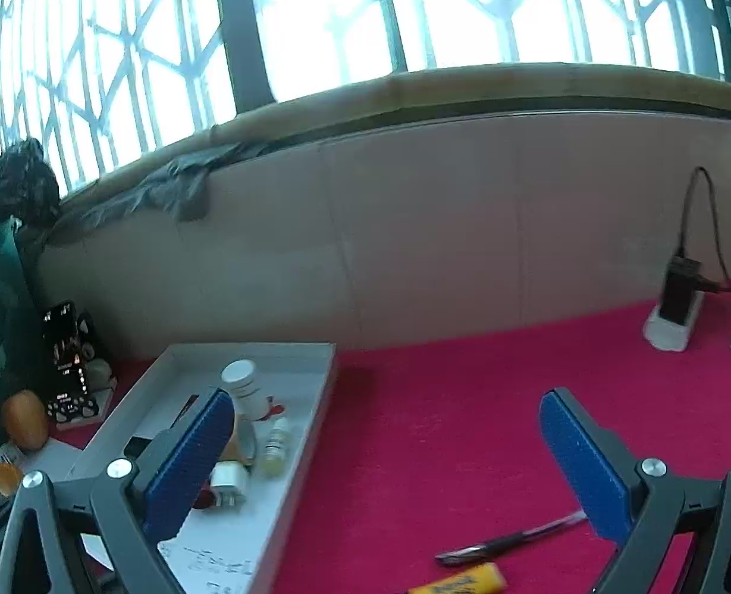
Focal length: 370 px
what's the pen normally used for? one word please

writing

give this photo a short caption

gripper over a bright pink surface

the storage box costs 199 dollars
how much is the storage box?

it costs 199 dollars.

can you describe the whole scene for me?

a gripper with blue pads reaches over a bright pinkish-red surface with a pen and a yellow item near the front. a white box on the left holds small bottles and other bits, and there's something black with a cable on the right. behind it all is a pale wall with bright barred windows above.

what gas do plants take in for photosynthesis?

carbon dioxide

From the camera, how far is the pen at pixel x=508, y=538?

19.8 cm

